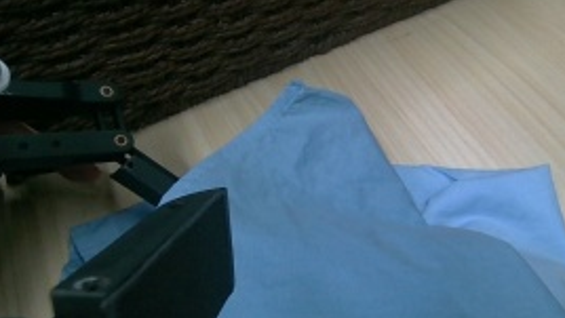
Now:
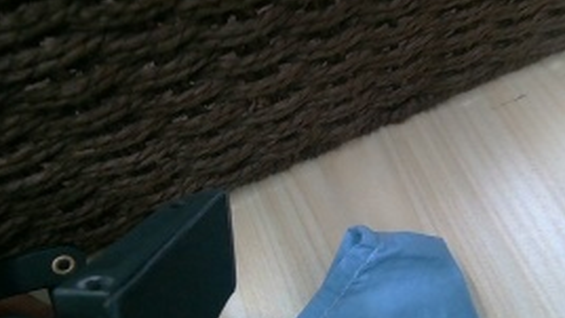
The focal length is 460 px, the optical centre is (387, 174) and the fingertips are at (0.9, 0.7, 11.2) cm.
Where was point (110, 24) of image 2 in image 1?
out of view
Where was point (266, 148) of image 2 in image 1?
[229, 60]
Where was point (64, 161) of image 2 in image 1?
[96, 51]
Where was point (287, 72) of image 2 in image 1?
out of view
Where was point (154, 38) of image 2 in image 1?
out of view
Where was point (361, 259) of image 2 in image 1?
[293, 92]
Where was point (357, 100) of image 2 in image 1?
[290, 28]
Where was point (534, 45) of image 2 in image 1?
out of view
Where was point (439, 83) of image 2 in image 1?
[348, 22]
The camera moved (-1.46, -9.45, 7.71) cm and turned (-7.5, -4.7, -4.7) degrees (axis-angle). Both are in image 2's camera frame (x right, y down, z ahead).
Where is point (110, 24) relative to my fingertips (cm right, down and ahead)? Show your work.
Match in image 1: out of view, so can't triangulate
Estimated depth ~ 11.4 cm
Right of the camera = (x - centre x) * depth / focal length = (110 - 387) * 11.4 / 460 = -6.9 cm
Down from the camera = (y - centre y) * depth / focal length = (24 - 174) * 11.4 / 460 = -3.7 cm
Offset = (right, down, depth) - fingertips = (-6.9, -3.7, 11.4) - (0.9, 0.7, 11.2) = (-7.8, -4.4, 0.2) cm
Between the fingers? no
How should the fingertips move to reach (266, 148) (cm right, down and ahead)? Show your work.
Match in image 1: (229, 60)
Lens distortion: small
With the camera's turn undone = (229, 60) rotated by (7.5, 4.7, 4.7) degrees = (277, -14)
Disparity in y = -14 - 148 = -162 px
Pixels from centre = -14 - 174 = -188 px
Depth = (focal length * move down - pixels from centre * move ahead) / disparity = (460 * (-9.45) - (-188) * 7.71) / (-162) = (-4347 - (-1449.48)) / (-162) = -2897.52 / (-162) = 17.9 cm
Right of the camera = (x - centre x) * depth / focal length = (266 - 387) * 17.9 / 460 = -4.7 cm
Down from the camera = (y - centre y) * depth / focal length = (148 - 174) * 17.9 / 460 = -1.0 cm
Offset = (right, down, depth) - fingertips = (-4.7, -1.0, 17.9) - (0.9, 0.7, 11.2) = (-5.6, -1.7, 6.7) cm
Between the fingers? no
